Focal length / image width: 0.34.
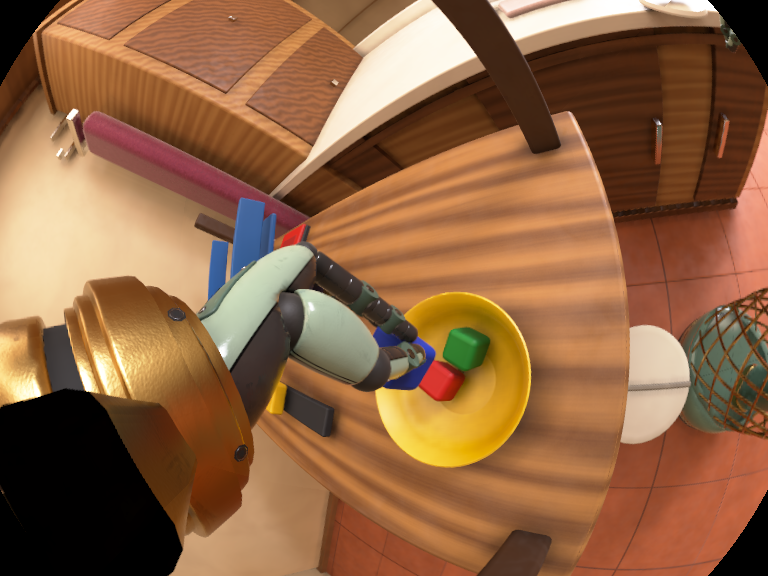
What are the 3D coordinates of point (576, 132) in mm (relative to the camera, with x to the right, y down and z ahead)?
(254, -205, 235)

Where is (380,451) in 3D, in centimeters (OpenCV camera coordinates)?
(-0.5, 21.4, 29.7)

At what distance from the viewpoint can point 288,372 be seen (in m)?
0.52

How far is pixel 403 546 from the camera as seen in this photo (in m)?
0.88

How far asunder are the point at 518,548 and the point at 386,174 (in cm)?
99.9

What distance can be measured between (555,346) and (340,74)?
4.366 ft

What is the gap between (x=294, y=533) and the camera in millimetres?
1049

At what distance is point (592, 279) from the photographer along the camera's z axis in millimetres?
195

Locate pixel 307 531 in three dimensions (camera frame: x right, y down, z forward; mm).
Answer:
(-493, 1570, 1112)

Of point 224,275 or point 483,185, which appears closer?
point 483,185

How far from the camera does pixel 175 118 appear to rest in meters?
0.58

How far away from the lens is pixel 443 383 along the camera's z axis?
0.763 feet

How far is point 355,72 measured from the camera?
97.5cm

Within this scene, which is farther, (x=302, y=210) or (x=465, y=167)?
(x=302, y=210)

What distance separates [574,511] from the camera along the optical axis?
0.411ft

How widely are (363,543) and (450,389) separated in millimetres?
1645

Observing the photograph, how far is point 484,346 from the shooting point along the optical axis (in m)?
0.23

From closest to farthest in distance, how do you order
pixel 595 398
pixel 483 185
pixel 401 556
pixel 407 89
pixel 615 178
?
pixel 595 398, pixel 483 185, pixel 407 89, pixel 615 178, pixel 401 556

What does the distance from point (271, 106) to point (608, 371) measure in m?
1.06

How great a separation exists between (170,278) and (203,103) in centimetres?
72.3

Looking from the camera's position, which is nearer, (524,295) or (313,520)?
(524,295)

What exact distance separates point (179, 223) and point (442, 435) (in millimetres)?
1261

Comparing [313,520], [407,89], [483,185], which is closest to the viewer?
[483,185]
